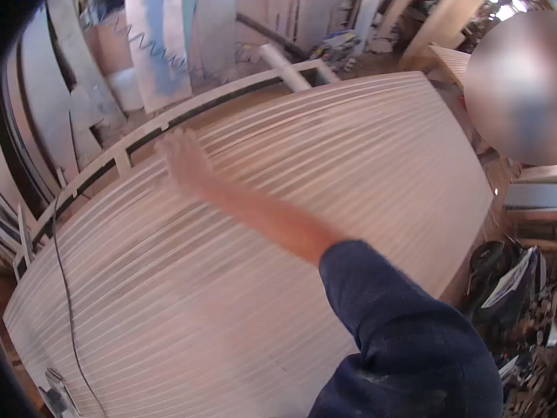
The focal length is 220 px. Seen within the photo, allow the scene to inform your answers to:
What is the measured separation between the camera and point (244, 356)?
0.372 m

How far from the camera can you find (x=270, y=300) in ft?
1.349

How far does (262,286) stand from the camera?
16.25 inches

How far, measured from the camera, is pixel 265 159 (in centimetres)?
45.8

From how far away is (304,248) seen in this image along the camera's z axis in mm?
437

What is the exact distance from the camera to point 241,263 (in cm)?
41.4

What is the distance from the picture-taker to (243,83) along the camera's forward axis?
1.856 feet

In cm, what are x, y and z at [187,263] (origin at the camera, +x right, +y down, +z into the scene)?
(-18.2, 10.8, 39.1)

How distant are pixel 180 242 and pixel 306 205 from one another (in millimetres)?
274

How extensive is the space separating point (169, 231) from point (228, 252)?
12.7 cm

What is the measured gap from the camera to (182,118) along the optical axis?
1.736 feet

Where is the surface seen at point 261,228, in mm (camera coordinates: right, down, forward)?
(-34, 39, 433)

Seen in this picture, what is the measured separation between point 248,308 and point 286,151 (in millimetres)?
348

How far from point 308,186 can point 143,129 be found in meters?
0.471

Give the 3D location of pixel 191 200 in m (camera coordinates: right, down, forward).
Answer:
(-0.167, -0.016, 0.385)

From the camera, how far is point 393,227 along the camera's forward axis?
1.571 ft

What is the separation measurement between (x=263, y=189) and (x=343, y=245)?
0.228 m
